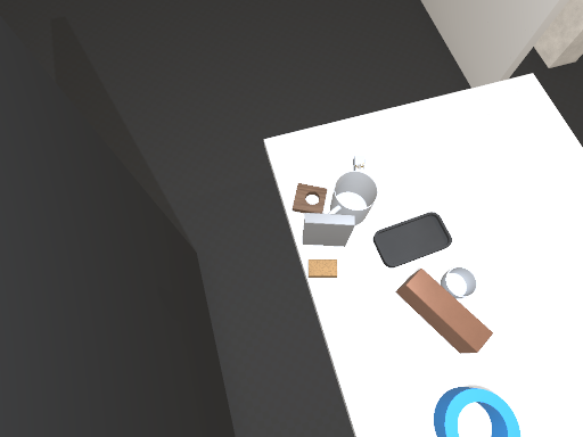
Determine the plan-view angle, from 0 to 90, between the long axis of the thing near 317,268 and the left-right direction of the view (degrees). 0 degrees.
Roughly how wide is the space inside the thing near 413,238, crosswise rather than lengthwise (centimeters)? 6.6 cm.
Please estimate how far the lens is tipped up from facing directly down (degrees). 21 degrees.
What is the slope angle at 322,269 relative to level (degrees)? 1 degree.
